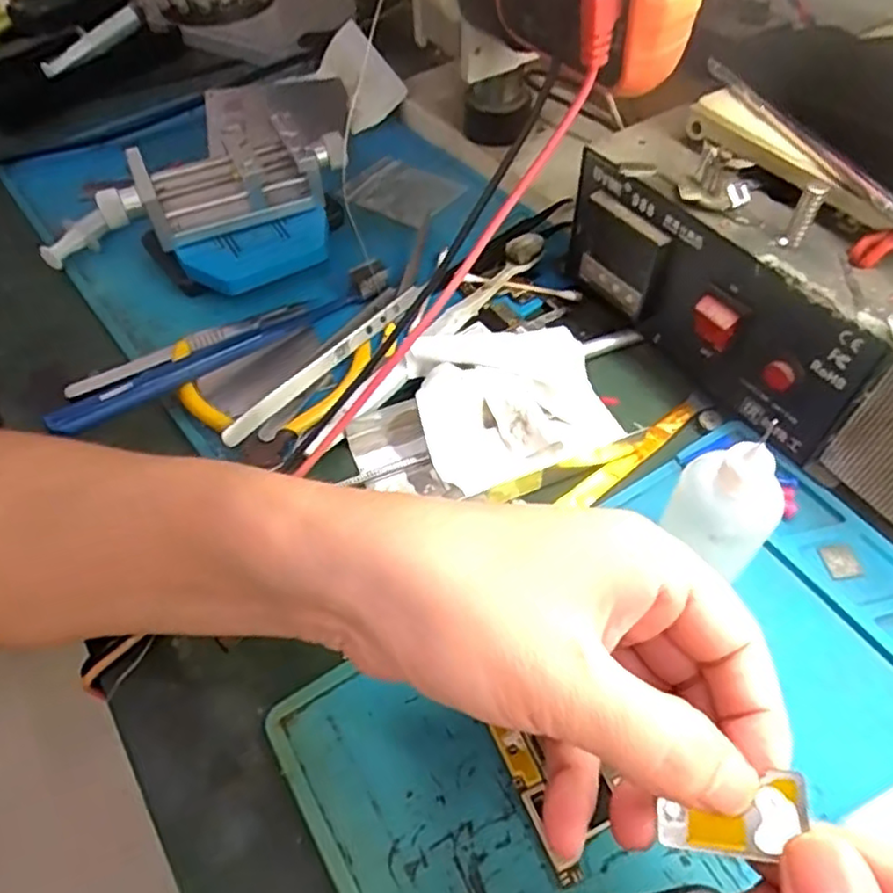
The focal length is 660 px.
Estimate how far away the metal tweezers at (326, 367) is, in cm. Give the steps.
Opposite edges: (223, 442), (419, 288)
True span across the line of sight ~ 12.7 cm
Apparent span = sqrt((419 - 223)**2 + (442 - 288)**2) = 249 px
Depth = focal length * true span / apparent span = 660 * 12.7 / 249 = 33.7 cm
